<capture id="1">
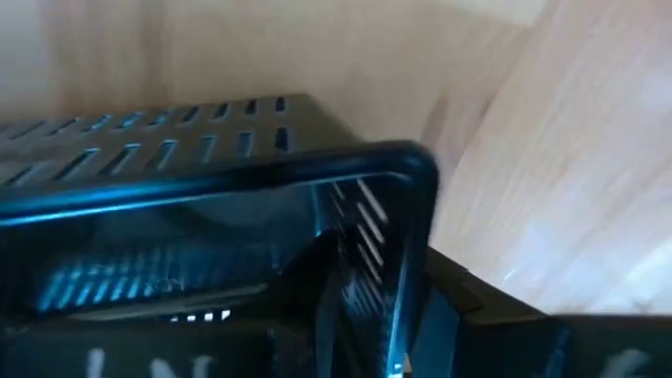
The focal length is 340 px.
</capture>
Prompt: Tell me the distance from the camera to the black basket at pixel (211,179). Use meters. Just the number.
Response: 0.05

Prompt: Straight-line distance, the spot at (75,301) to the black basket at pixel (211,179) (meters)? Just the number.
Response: 0.11

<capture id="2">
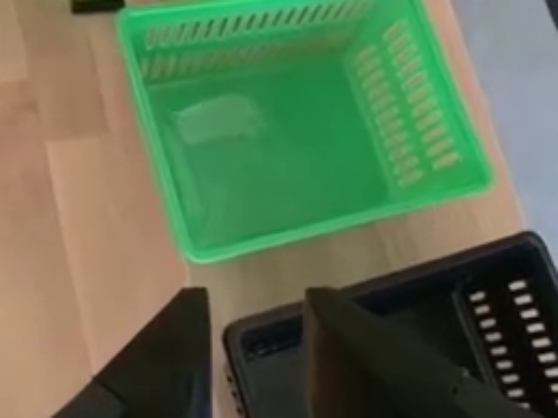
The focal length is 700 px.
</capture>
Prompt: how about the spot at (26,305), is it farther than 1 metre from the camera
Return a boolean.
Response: False

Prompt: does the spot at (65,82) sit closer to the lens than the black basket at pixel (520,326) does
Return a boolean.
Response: False

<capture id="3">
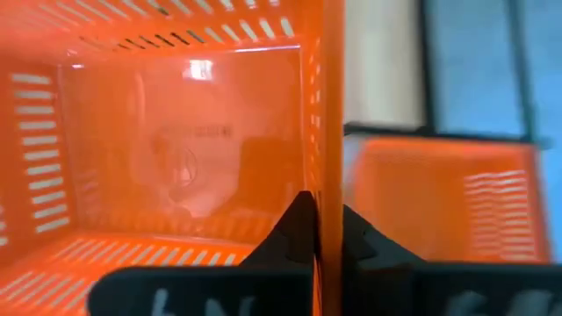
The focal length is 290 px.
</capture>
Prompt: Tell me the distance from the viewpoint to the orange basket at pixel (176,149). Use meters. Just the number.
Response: 0.20

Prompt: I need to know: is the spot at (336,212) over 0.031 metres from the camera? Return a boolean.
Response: True

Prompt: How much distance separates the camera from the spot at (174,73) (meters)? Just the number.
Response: 0.19

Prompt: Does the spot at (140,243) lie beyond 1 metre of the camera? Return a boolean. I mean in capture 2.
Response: False

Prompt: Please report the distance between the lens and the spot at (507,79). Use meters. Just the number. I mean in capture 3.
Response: 1.31

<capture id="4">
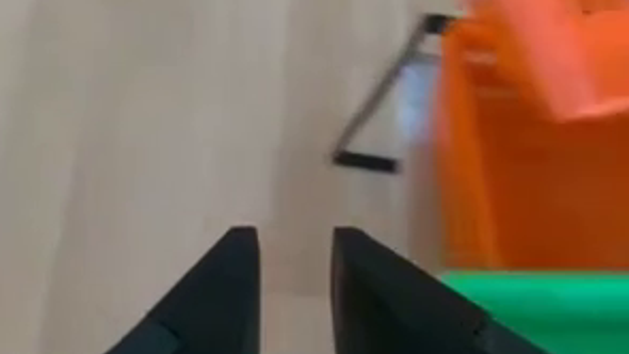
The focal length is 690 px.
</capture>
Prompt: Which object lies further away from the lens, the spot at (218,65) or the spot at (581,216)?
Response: spot at (218,65)

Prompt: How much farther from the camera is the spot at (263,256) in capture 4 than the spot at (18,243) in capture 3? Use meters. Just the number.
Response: 0.27

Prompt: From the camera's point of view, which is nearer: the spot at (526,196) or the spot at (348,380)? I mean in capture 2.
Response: spot at (348,380)

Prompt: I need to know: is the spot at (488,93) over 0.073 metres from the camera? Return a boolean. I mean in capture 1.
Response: True

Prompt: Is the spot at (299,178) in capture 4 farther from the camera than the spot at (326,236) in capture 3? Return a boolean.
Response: True

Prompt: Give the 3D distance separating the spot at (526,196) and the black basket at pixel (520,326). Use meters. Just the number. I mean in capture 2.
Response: 1.21

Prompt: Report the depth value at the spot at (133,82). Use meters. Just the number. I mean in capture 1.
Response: 0.08

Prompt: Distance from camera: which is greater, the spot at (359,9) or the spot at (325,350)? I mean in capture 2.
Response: spot at (359,9)

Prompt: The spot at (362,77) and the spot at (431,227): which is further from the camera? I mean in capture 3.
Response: spot at (362,77)

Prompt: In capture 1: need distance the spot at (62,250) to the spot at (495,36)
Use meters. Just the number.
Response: 0.15

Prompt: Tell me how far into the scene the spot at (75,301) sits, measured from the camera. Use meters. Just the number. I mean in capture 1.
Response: 0.12

